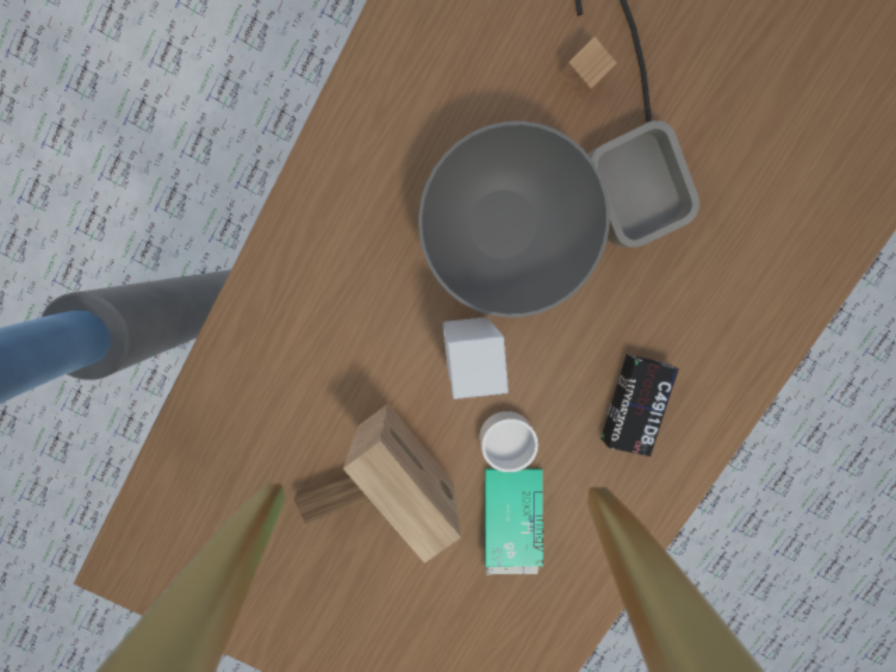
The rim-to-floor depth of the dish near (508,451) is 2cm.
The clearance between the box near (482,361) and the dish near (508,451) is 6cm.
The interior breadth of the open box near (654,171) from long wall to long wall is 7cm.
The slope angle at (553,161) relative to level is 59°.
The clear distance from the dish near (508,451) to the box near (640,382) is 7cm.
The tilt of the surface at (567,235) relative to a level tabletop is 48°.
